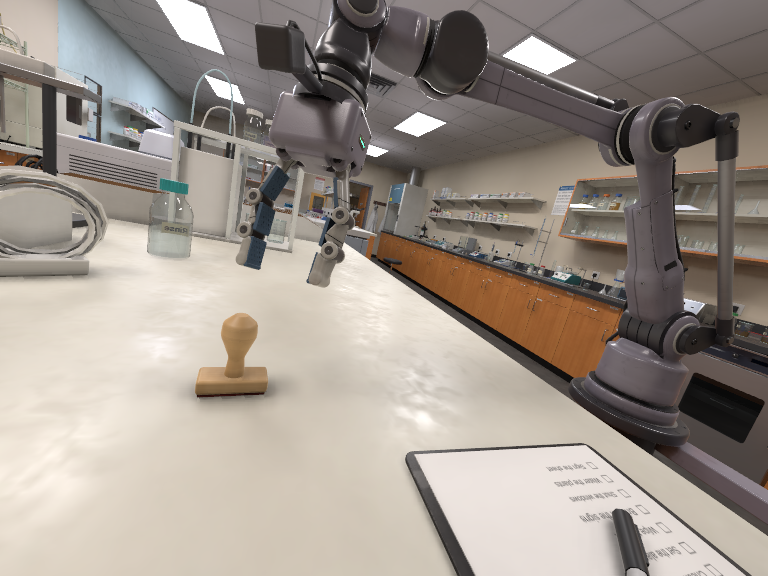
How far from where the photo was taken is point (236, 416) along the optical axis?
10.42 inches

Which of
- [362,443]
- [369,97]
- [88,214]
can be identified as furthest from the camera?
[369,97]

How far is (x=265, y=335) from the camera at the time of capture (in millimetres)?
432

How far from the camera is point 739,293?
7.777 feet

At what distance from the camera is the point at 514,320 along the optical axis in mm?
3668

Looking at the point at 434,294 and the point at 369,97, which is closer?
the point at 369,97

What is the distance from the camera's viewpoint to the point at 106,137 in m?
4.07

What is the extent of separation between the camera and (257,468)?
0.22 m

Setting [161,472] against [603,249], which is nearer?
[161,472]

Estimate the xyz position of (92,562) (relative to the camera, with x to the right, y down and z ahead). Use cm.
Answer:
(-14.2, 13.4, 14.8)

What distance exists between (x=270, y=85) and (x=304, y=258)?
478.5 centimetres

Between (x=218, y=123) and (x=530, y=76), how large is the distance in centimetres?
921.0

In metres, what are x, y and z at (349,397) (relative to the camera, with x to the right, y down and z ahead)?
(-0.038, 0.119, 0.330)

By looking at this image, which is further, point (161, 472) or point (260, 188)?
point (260, 188)

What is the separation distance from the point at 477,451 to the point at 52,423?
1.105 ft

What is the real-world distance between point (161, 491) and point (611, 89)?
3939 mm

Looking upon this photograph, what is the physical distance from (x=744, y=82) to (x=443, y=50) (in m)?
3.64

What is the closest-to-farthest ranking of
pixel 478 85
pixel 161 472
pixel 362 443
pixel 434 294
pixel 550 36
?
pixel 161 472, pixel 362 443, pixel 478 85, pixel 550 36, pixel 434 294

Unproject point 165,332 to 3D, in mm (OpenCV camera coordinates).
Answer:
(-273, 56, 378)

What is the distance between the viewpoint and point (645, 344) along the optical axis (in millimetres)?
489

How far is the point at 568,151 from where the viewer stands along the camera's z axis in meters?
4.02

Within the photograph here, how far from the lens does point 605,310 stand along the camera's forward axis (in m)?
2.69

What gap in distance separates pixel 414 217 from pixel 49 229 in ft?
24.94
